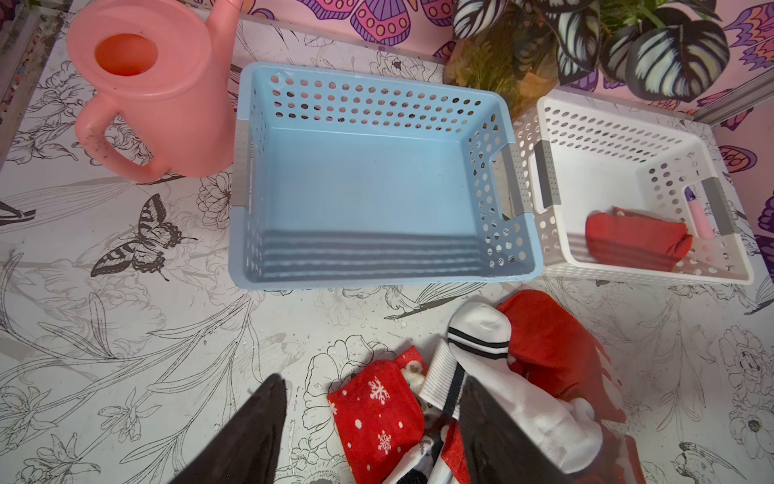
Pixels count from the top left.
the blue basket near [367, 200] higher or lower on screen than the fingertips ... higher
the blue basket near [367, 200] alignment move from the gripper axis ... 0.009m left; 0.028m down
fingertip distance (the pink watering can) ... 0.281m
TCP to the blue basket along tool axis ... 0.261m
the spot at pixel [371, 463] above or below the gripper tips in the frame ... below
